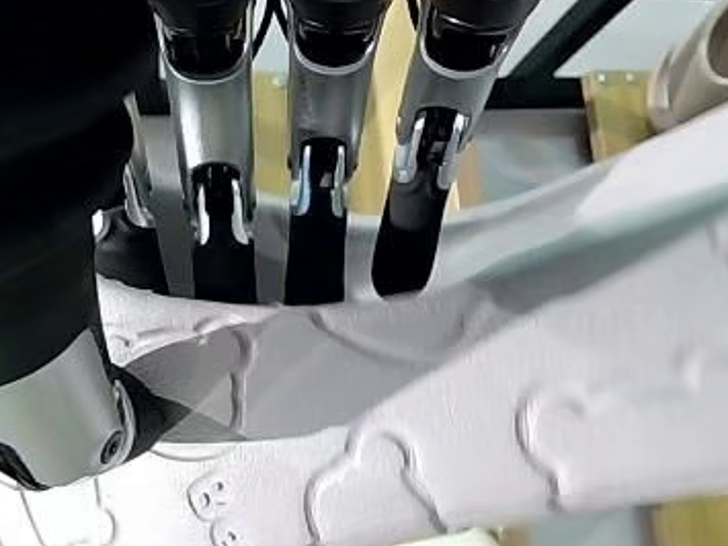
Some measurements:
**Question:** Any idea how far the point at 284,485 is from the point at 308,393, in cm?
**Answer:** Around 1.6 cm, point to point.

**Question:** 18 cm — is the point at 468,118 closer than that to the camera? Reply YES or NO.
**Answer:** YES

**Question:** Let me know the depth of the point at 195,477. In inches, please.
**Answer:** Approximately 4.3 in.

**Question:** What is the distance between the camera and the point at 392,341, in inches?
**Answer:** About 4.5 in.

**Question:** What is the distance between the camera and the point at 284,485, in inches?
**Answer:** I'd say 4.3 in.

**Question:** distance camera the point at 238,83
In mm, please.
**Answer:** 127 mm.

